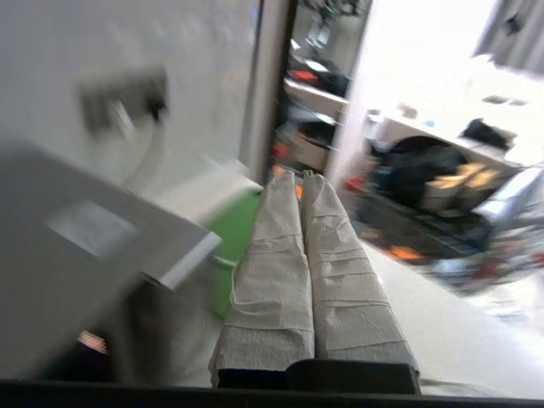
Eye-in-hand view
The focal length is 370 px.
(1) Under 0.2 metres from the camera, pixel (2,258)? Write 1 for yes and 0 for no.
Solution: 0
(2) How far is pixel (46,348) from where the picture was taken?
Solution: 26.7 centimetres, roughly.
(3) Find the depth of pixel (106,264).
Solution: About 33.4 centimetres.
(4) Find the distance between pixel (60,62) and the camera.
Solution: 54.5 centimetres or so.
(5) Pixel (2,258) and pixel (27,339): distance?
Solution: It's about 9.6 centimetres.
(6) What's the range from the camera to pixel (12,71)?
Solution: Maybe 49.7 centimetres.
